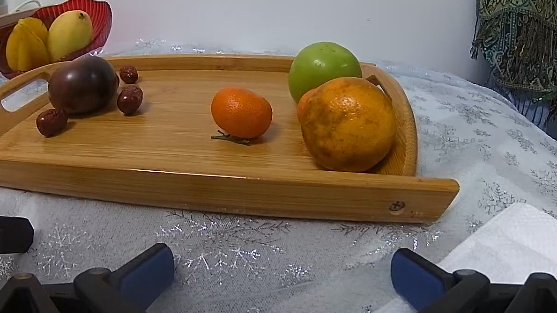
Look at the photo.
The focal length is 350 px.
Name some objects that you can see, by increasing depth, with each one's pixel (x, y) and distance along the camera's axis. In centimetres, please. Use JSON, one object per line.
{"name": "orange-brown round fruit", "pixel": [348, 124], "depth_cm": 17.2}
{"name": "orange-brown round fruit", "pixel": [239, 112], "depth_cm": 21.5}
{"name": "small brown ball", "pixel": [49, 122], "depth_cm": 22.7}
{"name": "dark purple fruit", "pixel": [84, 85], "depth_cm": 24.9}
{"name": "green apple", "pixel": [317, 63], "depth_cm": 25.1}
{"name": "small brown ball", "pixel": [129, 99], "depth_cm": 26.0}
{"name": "small brown ball", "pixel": [129, 74], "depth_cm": 33.8}
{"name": "yellow mango", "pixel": [71, 32], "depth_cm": 41.5}

